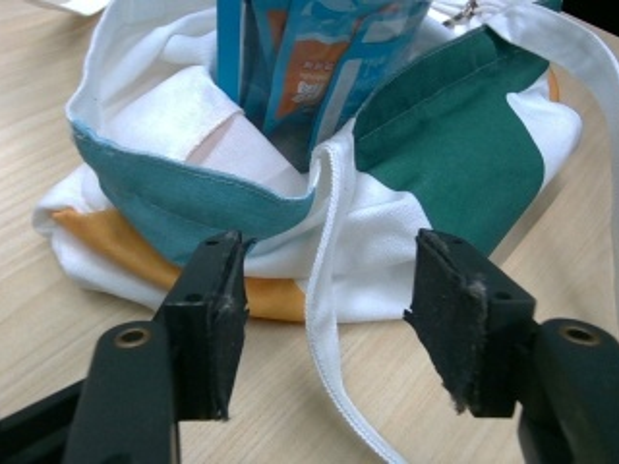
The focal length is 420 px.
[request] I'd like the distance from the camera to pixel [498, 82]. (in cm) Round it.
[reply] I'd say 26 cm.
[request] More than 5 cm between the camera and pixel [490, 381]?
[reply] Yep.
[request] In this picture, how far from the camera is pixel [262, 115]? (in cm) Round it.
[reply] Somewhere near 20 cm.
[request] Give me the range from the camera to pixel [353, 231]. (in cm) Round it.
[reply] About 18 cm from the camera.
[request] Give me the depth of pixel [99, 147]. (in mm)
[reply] Around 140 mm.
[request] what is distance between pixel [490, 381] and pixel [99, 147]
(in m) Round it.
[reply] Just about 0.13 m.
